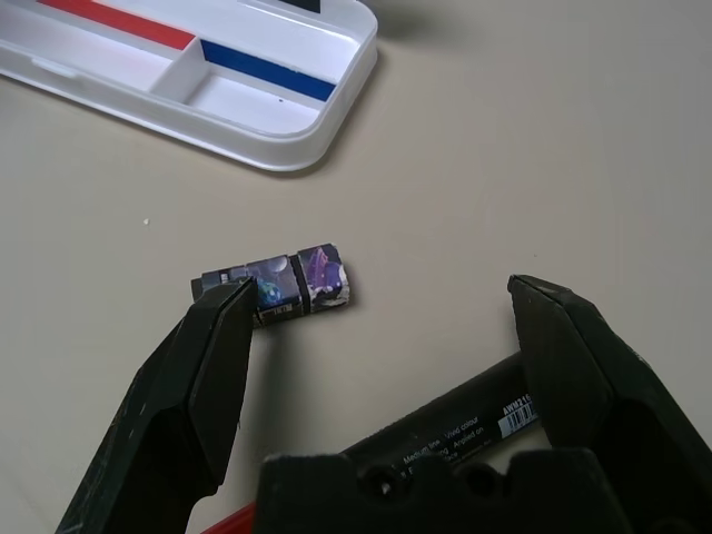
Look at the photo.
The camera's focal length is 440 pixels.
- Depth of the spot at pixel 63,504 from the viewer (cm)?
- 10.5 cm
- I need to know which is nearer the camera, the spot at pixel 423,230 or the spot at pixel 134,50.
- the spot at pixel 423,230
- camera to the spot at pixel 114,219 distance pls
Use cm.
- 14.3 cm
- At what distance from the camera does the spot at pixel 45,436 appear (cm)?
- 11.2 cm
- camera to the spot at pixel 486,183 distance pls
Use cm.
- 15.6 cm
- Depth estimate for the spot at pixel 478,215, please. Use cm.
- 15.0 cm
- Could you tell me how far apart the spot at pixel 134,50 and the spot at pixel 114,219 really are (cm)?
- 8.2 cm
